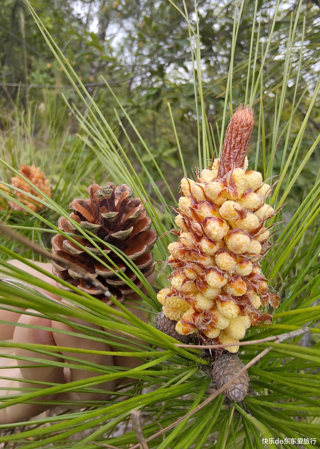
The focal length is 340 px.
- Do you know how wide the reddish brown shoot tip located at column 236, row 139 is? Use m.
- 0.009 m
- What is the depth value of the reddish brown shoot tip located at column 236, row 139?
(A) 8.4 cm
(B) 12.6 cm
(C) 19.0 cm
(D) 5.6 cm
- B
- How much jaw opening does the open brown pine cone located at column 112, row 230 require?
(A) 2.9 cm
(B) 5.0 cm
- B
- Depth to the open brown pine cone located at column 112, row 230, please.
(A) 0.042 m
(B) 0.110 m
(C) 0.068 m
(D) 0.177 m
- D
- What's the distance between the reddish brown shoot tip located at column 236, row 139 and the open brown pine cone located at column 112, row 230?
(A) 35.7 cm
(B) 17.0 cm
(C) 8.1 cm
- C
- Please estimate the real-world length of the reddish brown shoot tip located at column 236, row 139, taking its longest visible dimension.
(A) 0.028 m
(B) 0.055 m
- A
